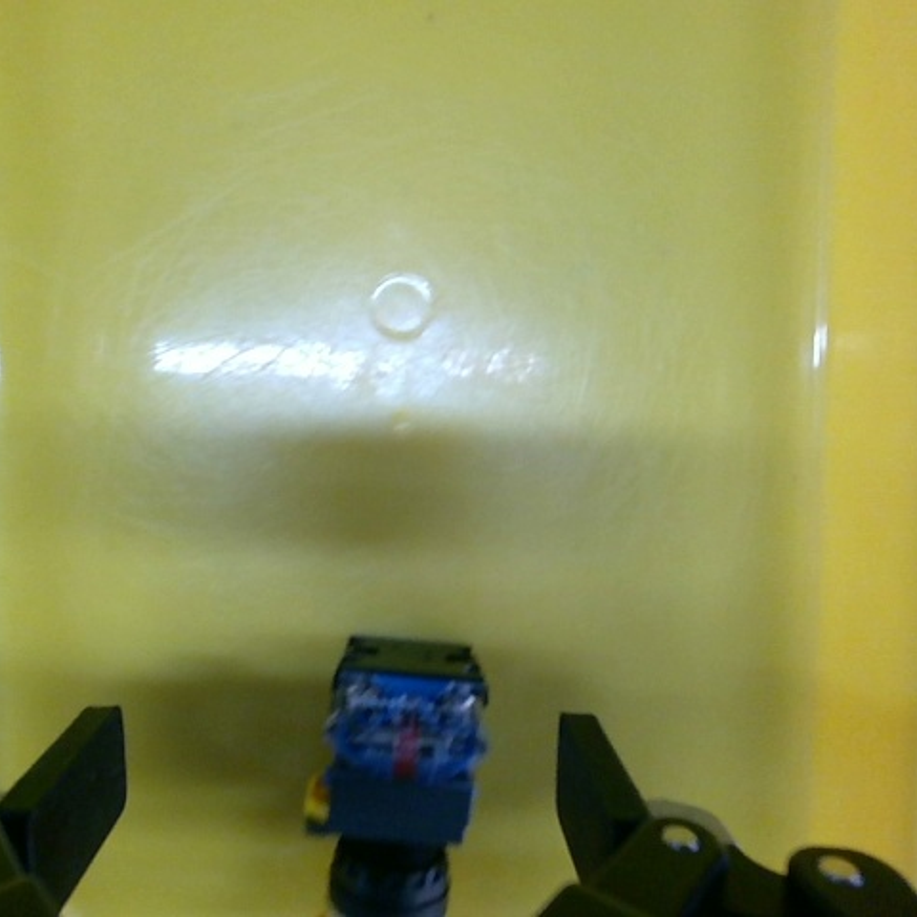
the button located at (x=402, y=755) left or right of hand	right
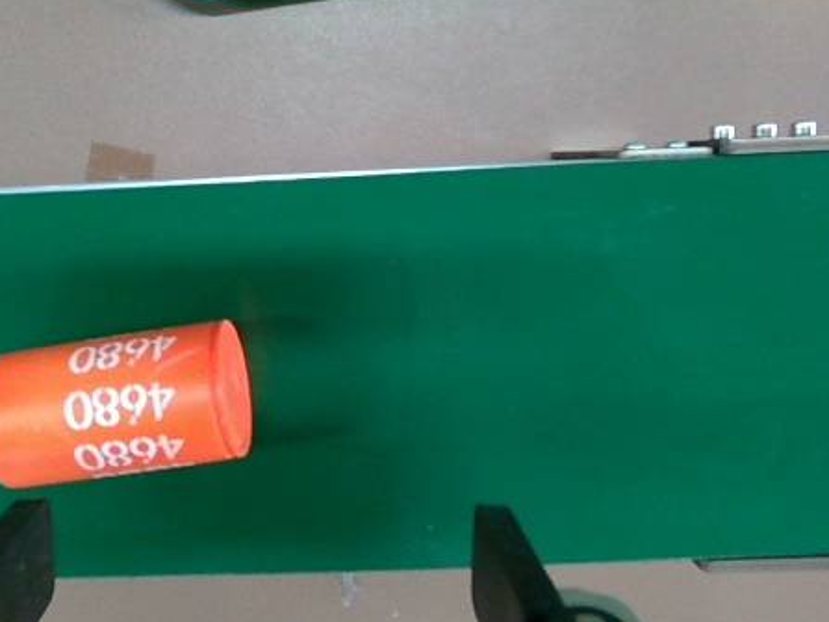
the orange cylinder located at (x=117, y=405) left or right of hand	left
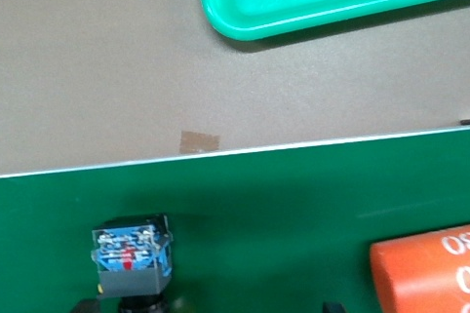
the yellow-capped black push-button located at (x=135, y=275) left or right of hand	left
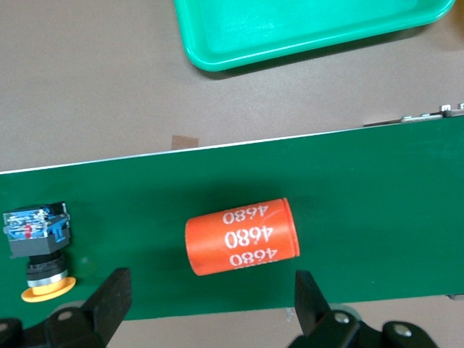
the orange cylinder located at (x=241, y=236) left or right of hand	right
